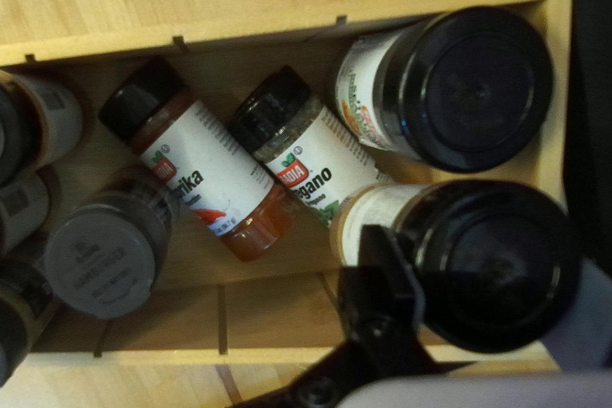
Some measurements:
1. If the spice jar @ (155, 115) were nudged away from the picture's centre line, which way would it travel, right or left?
Left.
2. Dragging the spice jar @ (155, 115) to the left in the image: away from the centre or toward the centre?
Away from the centre.
